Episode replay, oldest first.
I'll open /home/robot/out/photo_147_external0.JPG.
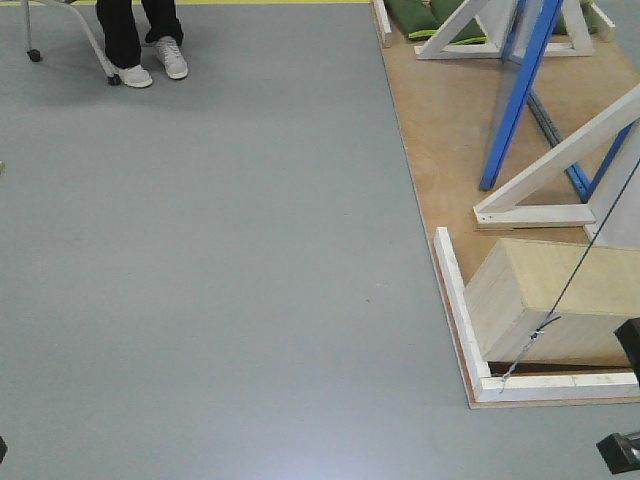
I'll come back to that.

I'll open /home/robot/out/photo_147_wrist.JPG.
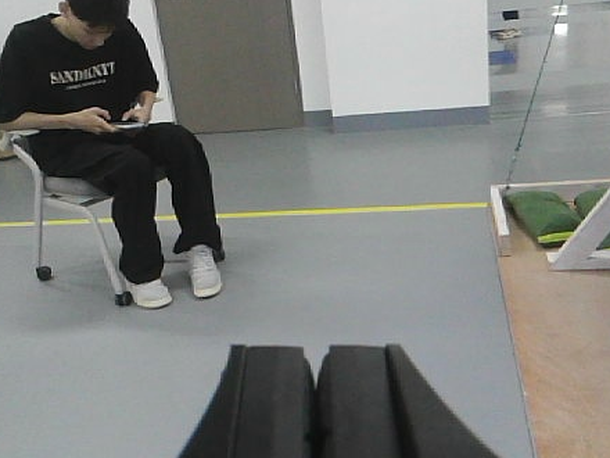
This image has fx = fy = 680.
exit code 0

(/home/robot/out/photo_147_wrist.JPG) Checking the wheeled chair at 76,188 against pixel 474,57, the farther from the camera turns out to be pixel 474,57.
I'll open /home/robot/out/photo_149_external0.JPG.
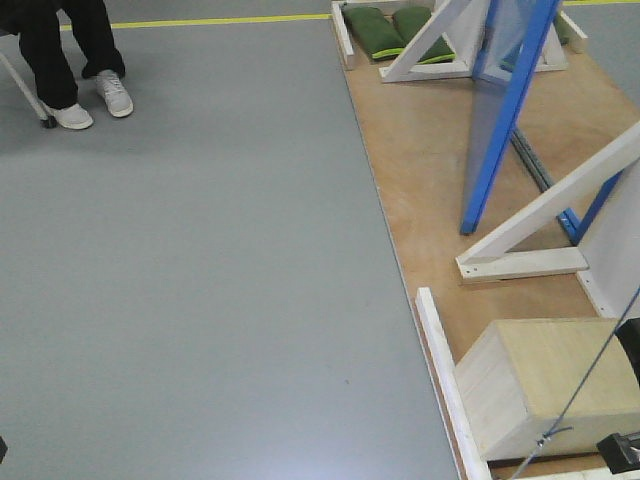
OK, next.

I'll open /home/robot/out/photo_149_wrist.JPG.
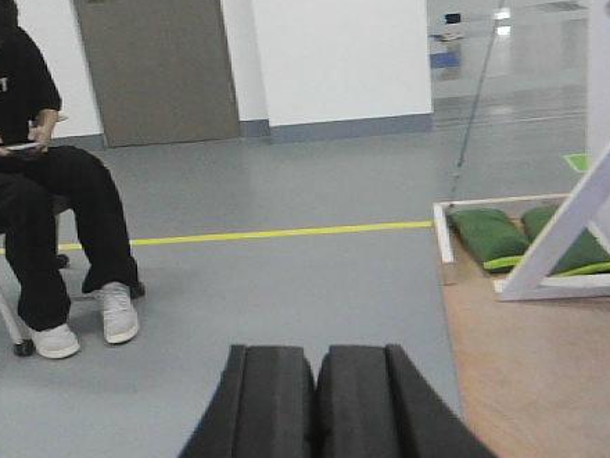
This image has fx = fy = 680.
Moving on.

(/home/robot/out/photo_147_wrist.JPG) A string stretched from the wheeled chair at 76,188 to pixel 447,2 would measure 2.59 m.
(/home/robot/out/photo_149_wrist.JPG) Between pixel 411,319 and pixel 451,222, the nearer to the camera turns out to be pixel 411,319.
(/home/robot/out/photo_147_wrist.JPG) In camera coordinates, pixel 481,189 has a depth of 3.05 m.
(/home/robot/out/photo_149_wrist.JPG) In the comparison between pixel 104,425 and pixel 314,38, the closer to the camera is pixel 104,425.
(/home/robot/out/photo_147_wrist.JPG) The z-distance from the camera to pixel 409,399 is 0.10 m.
